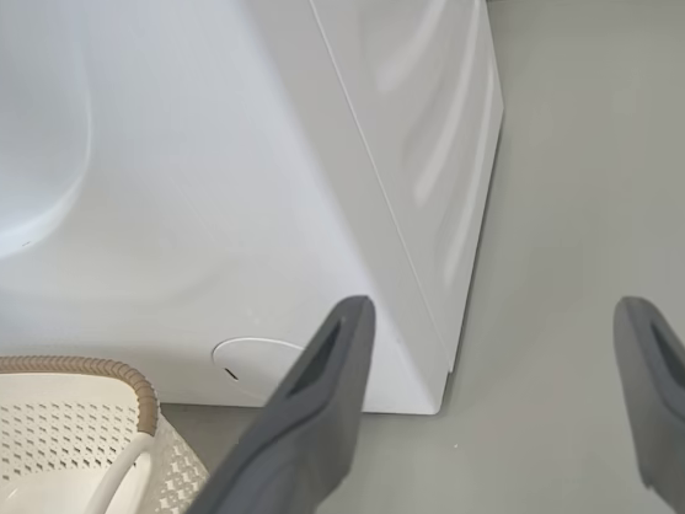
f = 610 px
Point 458,433 and point 530,106: how much farther off is the second one? Roughly is fine.
25 centimeters
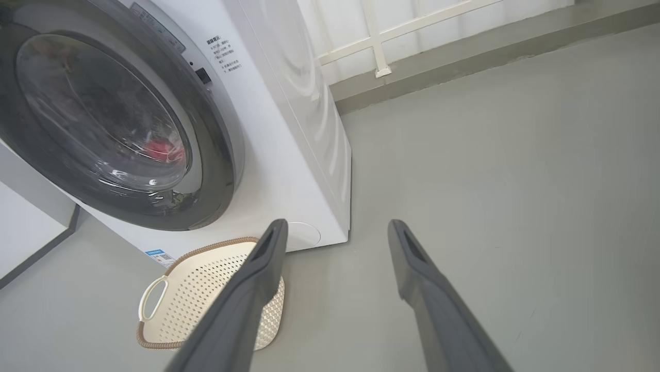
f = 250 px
Point 143,72 and point 353,75: how much farther off is the second one? Roughly is fine.
86 centimeters
